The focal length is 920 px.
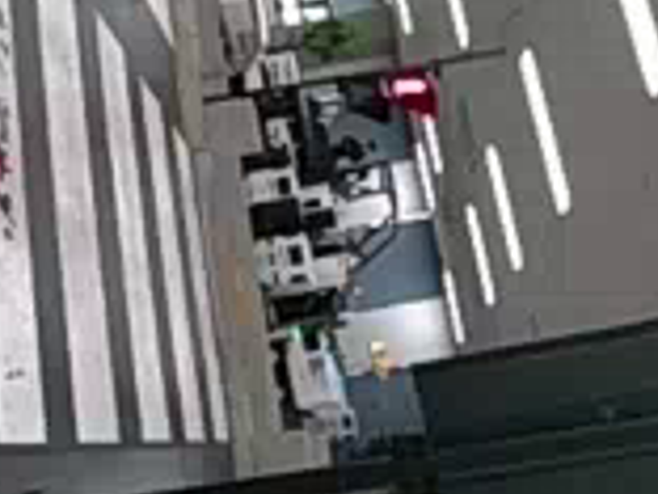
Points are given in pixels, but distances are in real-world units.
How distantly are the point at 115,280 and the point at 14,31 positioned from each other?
1.34m

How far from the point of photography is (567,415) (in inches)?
66.05

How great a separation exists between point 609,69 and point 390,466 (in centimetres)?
418.4

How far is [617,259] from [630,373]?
4.32m

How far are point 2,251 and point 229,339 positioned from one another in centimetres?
456.5

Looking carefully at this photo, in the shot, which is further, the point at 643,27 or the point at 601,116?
the point at 601,116

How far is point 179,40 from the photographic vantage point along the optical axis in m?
7.13

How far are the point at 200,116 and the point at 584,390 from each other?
589.6cm

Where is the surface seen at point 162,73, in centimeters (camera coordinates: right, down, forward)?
(-119.9, -123.7, 639.6)

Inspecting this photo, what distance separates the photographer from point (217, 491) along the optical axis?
5.390 ft

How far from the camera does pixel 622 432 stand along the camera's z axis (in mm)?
1609

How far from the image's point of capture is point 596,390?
169.9 centimetres

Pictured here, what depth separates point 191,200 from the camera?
22.097 feet

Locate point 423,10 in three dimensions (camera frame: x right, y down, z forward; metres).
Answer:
(0.817, -2.113, 8.234)

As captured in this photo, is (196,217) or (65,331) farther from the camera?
(196,217)

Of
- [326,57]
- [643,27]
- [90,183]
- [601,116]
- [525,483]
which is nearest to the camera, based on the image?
[525,483]

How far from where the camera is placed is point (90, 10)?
4563mm

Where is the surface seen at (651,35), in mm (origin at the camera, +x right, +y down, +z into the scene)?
(1511, -1013, 4544)

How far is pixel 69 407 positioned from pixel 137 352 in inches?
43.83

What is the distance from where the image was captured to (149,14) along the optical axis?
6.27 metres

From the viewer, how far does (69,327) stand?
11.270ft

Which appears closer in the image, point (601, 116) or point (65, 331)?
point (65, 331)

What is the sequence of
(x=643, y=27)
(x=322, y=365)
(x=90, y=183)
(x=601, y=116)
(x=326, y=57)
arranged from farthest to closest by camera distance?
1. (x=322, y=365)
2. (x=326, y=57)
3. (x=601, y=116)
4. (x=643, y=27)
5. (x=90, y=183)
